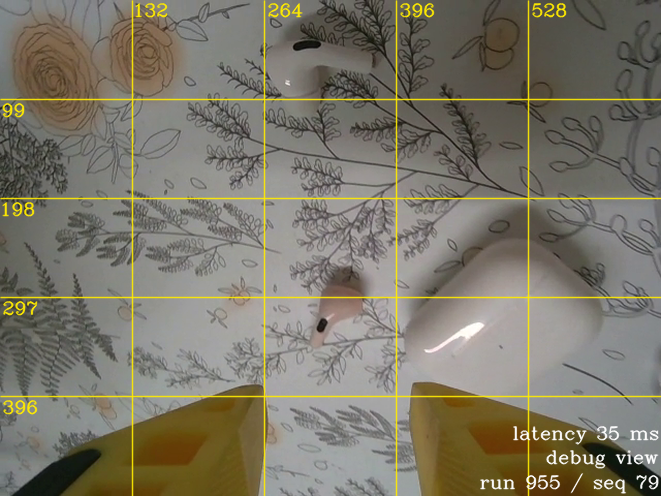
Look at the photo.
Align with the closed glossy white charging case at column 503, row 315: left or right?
Right.
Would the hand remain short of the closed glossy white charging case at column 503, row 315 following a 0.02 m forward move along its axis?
Yes.
